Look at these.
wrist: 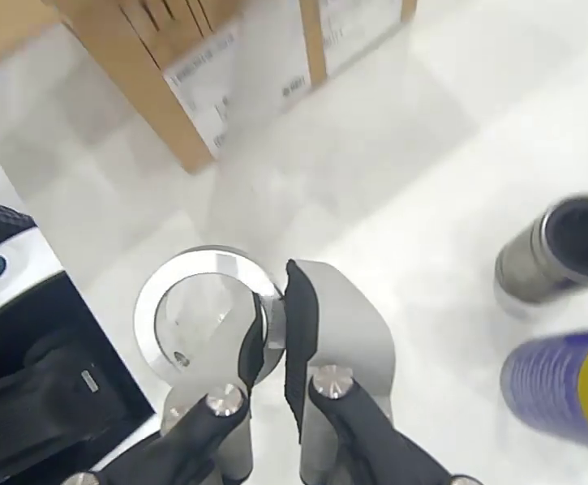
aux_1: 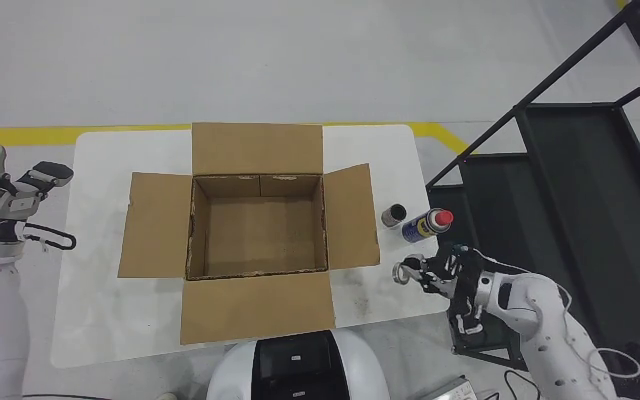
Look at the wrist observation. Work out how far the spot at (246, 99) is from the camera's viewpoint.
30.8 cm

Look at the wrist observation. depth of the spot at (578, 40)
32.6 cm

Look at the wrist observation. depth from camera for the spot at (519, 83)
32.1 cm

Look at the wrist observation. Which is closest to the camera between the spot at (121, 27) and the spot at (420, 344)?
The spot at (121, 27)

